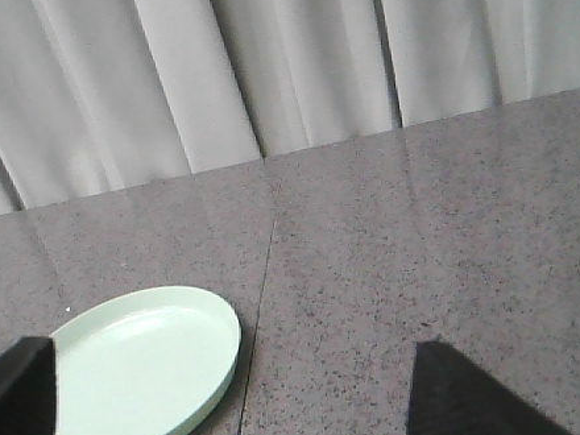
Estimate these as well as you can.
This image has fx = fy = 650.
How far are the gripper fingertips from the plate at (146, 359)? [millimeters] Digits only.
398
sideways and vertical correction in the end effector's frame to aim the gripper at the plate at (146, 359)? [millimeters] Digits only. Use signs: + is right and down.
(-65, 210)
